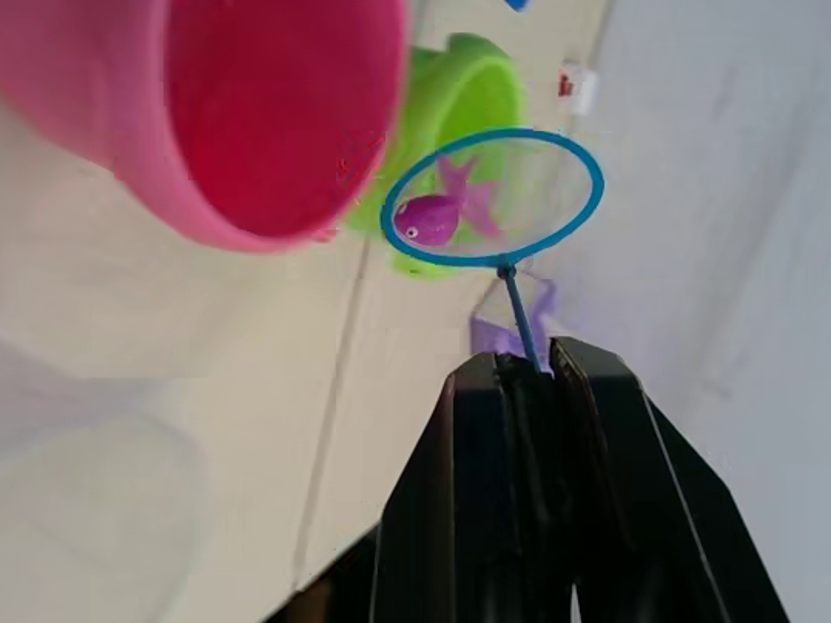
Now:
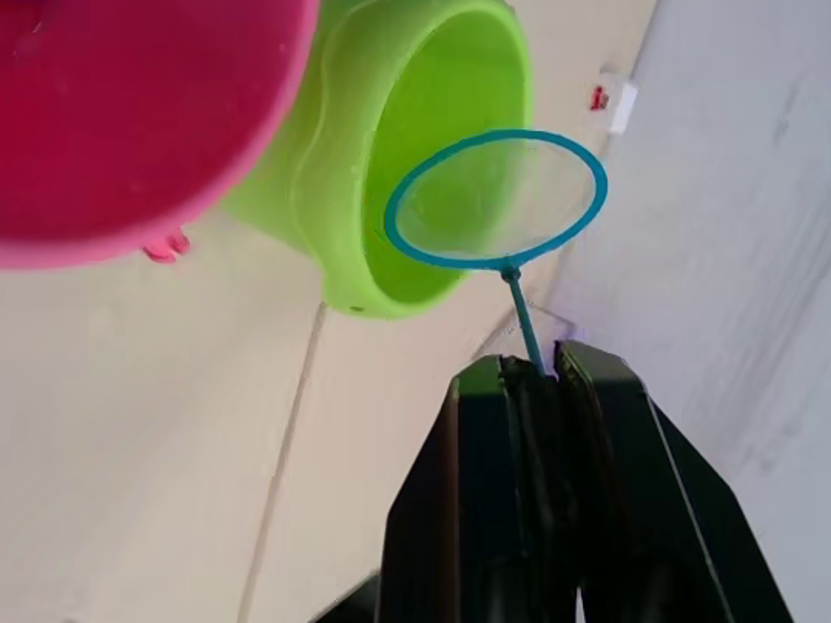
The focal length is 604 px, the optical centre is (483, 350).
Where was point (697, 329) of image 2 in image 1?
[659, 283]
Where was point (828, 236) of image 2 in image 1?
[765, 197]
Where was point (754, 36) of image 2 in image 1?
[696, 26]
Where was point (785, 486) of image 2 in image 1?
[739, 412]
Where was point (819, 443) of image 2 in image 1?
[765, 373]
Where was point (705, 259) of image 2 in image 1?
[663, 222]
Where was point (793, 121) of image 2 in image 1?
[731, 99]
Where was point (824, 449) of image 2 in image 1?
[769, 378]
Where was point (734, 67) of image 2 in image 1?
[680, 54]
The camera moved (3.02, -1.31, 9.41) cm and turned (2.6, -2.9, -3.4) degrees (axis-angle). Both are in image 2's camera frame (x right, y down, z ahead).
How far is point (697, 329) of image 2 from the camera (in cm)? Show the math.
Match in image 1: (659, 283)
Lens distortion: small
Without the rotation = (659, 283) rotated by (-2.6, 2.9, 3.4) degrees = (695, 321)
Disparity in y = 321 - 329 = -8 px, too small to triangulate
Depth by eye ≈ 63.7 cm
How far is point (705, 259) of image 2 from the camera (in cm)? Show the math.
Match in image 1: (663, 222)
Lens distortion: small
Without the rotation = (663, 222) rotated by (-2.6, 2.9, 3.4) degrees = (702, 260)
Disparity in x = 702 - 705 = -3 px, too small to triangulate
Depth by eye ≈ 62.2 cm
